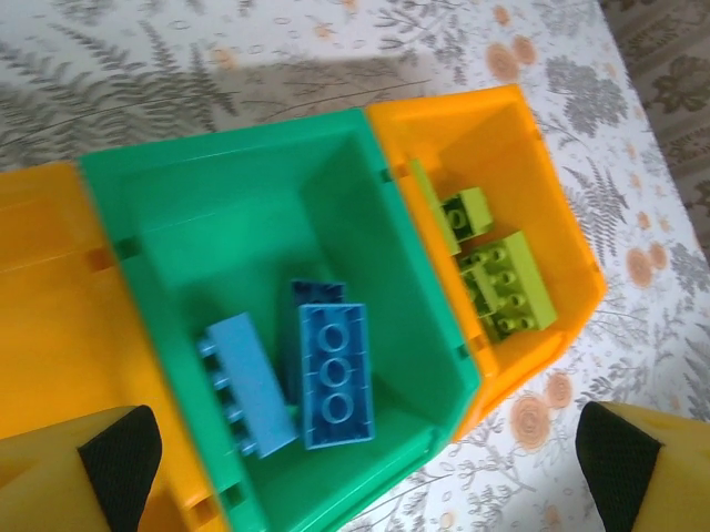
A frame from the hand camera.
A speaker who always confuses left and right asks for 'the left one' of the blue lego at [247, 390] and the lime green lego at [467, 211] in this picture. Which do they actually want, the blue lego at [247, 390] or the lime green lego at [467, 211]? The lime green lego
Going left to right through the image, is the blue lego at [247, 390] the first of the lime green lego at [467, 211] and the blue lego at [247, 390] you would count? Yes
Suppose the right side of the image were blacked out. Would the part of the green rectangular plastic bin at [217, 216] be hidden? No
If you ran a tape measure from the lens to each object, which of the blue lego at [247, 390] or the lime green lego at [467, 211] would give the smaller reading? The blue lego
